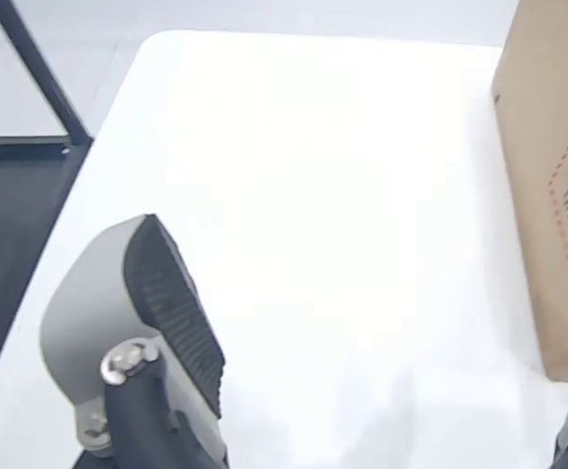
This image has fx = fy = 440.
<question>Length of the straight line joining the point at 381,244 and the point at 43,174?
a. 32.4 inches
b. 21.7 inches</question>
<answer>b. 21.7 inches</answer>
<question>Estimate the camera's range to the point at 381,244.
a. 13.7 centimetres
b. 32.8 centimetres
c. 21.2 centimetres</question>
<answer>b. 32.8 centimetres</answer>
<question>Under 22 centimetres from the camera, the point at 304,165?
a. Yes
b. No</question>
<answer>b. No</answer>
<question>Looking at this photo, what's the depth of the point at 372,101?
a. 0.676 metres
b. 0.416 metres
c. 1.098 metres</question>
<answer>b. 0.416 metres</answer>
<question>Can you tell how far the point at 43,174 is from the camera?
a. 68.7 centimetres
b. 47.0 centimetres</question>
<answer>a. 68.7 centimetres</answer>
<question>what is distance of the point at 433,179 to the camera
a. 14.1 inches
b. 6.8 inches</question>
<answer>a. 14.1 inches</answer>
